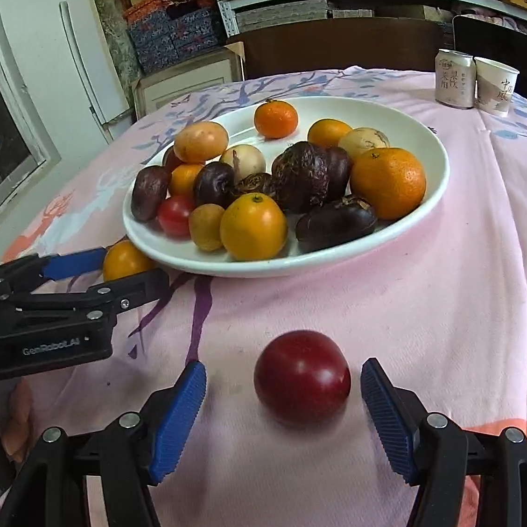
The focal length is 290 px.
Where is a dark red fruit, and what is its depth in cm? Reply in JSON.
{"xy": [302, 383], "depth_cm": 10.0}
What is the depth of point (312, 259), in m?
0.12
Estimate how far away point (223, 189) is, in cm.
17.6
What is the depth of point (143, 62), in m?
1.07
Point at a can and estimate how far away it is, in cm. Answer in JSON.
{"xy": [455, 78], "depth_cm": 26.9}
